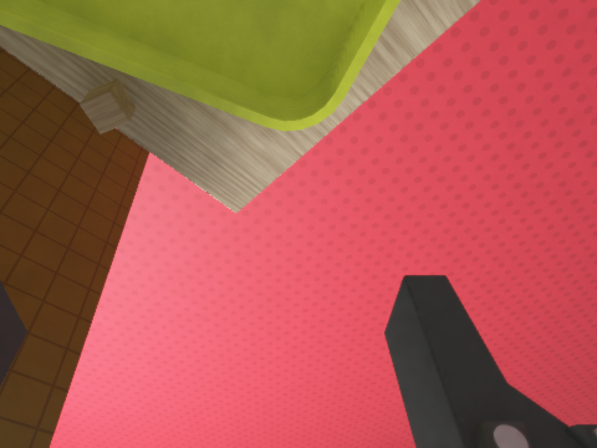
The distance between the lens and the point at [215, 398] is 183.7 cm.
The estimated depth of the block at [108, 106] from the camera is 30.5 cm.
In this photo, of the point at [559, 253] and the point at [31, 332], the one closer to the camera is the point at [31, 332].
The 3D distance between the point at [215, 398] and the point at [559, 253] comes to 142.1 cm.
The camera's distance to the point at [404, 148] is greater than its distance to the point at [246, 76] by 79.4 cm.
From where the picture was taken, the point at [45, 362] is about 50.9 cm away.
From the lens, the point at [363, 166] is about 114.1 cm away.
